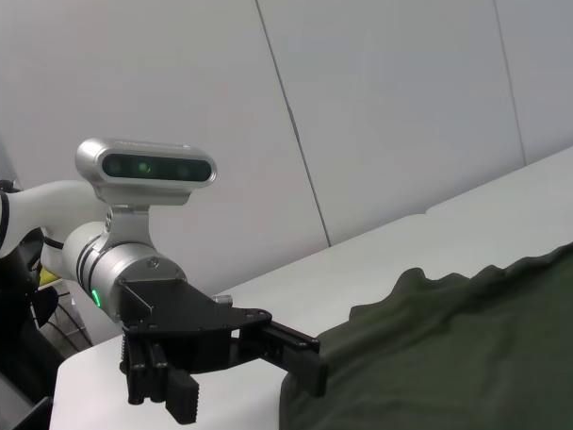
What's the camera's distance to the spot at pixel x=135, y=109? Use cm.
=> 81 cm
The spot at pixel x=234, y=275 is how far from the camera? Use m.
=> 0.90 m
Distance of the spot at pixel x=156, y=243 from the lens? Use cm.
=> 86 cm
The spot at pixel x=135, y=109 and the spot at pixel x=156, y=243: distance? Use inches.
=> 8 in
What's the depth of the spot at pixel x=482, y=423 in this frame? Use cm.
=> 42 cm
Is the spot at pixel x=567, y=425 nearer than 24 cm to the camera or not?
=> No
